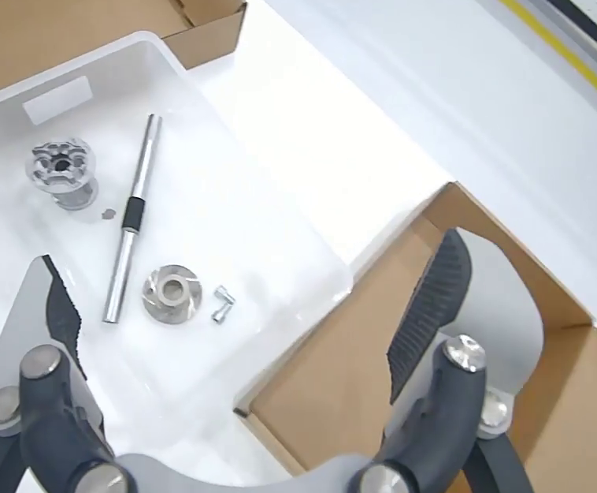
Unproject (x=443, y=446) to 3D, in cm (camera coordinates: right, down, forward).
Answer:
(2.5, 3.4, 7.0)

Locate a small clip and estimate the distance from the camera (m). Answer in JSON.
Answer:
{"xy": [220, 317], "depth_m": 0.358}

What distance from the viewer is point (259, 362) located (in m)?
0.348

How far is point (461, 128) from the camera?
1140mm

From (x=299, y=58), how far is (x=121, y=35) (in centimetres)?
21.9

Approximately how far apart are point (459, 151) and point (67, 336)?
119.2 centimetres

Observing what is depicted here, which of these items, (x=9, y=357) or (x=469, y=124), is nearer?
(x=9, y=357)

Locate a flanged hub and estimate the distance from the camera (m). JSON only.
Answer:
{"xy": [170, 293], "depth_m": 0.347}

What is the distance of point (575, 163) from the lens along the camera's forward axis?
4.065 feet

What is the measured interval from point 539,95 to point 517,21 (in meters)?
0.316

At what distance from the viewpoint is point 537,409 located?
14.69 inches

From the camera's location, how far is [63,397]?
7.3 cm

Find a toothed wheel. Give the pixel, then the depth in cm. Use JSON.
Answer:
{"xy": [60, 167], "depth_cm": 31.1}

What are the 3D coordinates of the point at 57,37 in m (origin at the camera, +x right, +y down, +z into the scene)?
(-0.275, -0.236, 0.384)

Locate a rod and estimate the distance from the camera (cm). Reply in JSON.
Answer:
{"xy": [131, 220], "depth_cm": 34.1}

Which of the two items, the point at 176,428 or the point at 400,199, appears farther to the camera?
the point at 400,199

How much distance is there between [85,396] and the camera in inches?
3.13

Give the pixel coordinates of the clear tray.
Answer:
(239, 172)

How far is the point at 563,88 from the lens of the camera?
1.313 meters

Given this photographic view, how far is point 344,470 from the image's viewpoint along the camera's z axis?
65mm

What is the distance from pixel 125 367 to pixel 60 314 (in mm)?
264

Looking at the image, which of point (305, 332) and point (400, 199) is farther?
point (400, 199)
